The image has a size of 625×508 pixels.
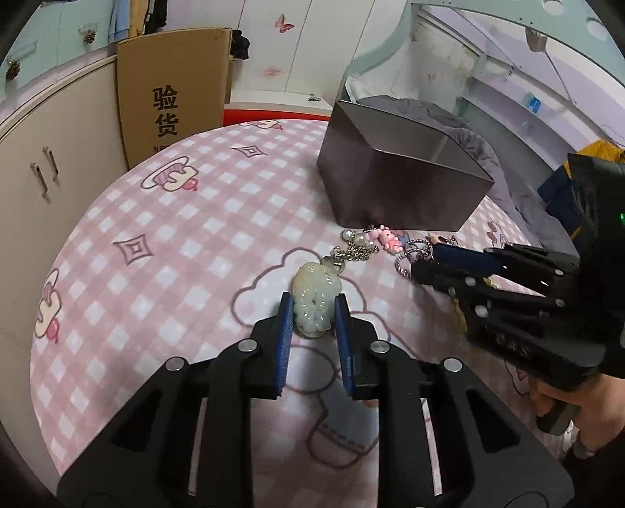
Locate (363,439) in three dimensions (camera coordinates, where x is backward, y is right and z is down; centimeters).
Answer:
(-8.7, 2.4, 9.8)

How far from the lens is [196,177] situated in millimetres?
179

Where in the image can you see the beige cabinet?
(47, 172)

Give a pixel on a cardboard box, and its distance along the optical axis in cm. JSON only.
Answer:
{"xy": [171, 102], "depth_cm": 68.7}

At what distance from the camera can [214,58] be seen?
61.8cm

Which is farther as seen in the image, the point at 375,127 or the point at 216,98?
the point at 216,98

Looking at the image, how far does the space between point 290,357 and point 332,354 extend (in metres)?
0.022

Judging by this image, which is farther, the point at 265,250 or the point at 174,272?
the point at 265,250

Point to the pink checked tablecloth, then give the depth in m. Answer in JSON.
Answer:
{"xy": [175, 234], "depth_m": 0.140}

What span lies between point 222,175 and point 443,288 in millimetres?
188

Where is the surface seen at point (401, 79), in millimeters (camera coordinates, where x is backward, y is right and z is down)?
(-1461, 669, -1243)

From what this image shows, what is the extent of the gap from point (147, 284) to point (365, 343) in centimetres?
11.9

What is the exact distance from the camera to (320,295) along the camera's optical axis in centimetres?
12.9

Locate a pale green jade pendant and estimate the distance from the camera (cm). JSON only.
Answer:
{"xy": [316, 289], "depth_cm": 13.1}

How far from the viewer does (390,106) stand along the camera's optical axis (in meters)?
1.261

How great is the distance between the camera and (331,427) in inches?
3.55

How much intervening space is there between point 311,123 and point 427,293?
25.5 cm

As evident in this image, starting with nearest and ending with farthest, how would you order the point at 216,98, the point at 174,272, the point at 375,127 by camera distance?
the point at 174,272 < the point at 375,127 < the point at 216,98

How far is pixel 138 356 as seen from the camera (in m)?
0.086

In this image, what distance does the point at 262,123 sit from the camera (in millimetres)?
269

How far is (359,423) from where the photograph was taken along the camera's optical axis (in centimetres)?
9.3
